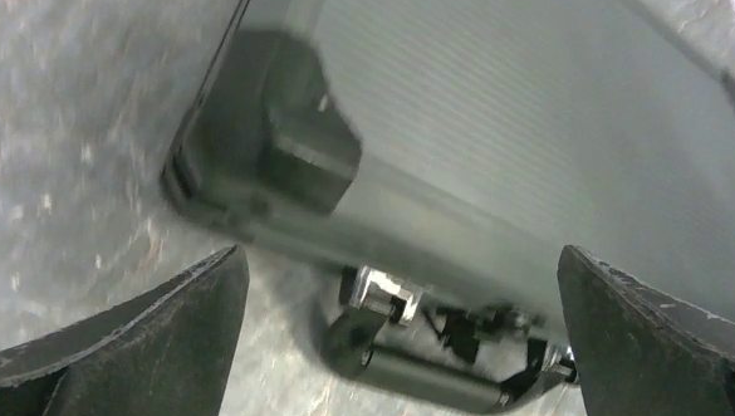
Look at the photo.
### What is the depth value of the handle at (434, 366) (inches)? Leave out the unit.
11.5

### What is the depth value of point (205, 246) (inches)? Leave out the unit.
10.5

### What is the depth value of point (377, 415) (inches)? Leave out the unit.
11.7

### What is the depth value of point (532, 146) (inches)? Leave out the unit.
9.4

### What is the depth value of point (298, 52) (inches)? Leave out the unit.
7.2

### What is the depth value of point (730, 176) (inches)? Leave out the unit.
12.4

